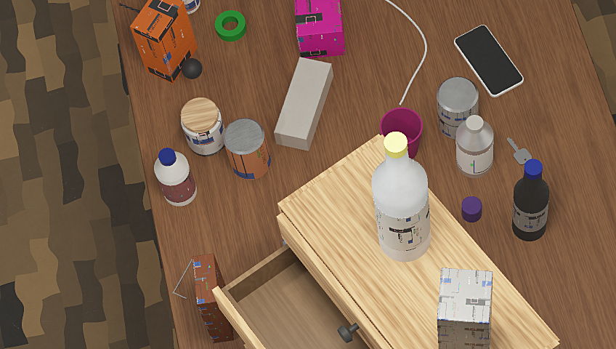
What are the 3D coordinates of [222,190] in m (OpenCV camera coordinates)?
(-0.156, 0.030, 2.836)

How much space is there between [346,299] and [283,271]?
230 mm

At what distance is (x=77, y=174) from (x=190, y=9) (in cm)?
102.2

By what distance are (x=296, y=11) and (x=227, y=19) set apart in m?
0.164

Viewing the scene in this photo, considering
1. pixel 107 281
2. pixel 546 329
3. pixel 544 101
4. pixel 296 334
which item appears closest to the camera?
pixel 546 329

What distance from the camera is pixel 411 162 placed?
2063mm

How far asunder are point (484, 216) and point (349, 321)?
1.772 feet

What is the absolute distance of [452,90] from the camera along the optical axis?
275.8 cm

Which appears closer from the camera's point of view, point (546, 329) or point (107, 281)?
point (546, 329)

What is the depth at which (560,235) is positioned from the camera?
8.967 ft

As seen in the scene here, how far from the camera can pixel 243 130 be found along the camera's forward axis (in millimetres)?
2762

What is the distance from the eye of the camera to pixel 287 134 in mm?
2821

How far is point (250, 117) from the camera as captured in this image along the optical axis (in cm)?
290.0

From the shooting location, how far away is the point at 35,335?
371.8 centimetres

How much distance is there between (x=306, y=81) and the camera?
2.866 meters

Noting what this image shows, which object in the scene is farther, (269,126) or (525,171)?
(269,126)

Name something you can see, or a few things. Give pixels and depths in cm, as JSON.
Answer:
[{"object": "bottle", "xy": [474, 147], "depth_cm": 270.3}, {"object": "block", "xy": [304, 104], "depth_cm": 284.6}]

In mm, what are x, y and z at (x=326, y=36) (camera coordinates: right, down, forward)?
(34, -255, 2878)
